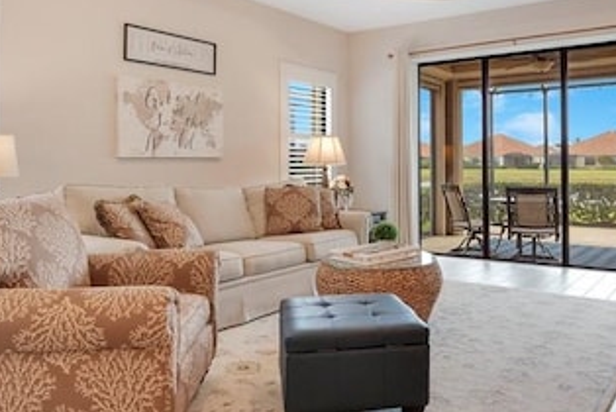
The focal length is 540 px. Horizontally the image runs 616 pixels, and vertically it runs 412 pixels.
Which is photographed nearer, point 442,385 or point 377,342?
point 377,342

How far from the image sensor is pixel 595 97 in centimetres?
538

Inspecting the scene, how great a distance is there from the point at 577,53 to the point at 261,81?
10.9ft

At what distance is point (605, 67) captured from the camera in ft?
17.3

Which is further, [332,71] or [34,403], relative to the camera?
[332,71]

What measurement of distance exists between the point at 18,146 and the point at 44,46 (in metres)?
0.71

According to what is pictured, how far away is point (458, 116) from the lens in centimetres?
639

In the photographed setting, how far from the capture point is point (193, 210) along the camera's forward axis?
431 cm

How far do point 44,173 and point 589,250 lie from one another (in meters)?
5.70

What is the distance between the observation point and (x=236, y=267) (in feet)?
12.2

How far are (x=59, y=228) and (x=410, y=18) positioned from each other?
452 centimetres

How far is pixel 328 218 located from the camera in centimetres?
480

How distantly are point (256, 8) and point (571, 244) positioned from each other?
15.3 feet

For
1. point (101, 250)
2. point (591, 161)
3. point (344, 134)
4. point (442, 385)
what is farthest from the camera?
point (344, 134)

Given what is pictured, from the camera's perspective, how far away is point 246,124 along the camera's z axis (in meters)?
5.29

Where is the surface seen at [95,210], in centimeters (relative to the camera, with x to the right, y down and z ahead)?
(-134, 2, 372)

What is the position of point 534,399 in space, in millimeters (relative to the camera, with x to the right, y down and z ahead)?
(1043, 877, 2396)

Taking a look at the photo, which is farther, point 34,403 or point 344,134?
point 344,134

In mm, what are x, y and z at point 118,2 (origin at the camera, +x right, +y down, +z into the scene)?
(-1417, -1573, 4300)

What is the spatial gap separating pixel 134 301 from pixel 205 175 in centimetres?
313

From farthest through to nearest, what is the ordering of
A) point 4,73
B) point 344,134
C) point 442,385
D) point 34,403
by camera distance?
point 344,134 → point 4,73 → point 442,385 → point 34,403

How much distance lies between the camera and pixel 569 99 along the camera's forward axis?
5.35 m

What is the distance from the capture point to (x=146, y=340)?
1.92m
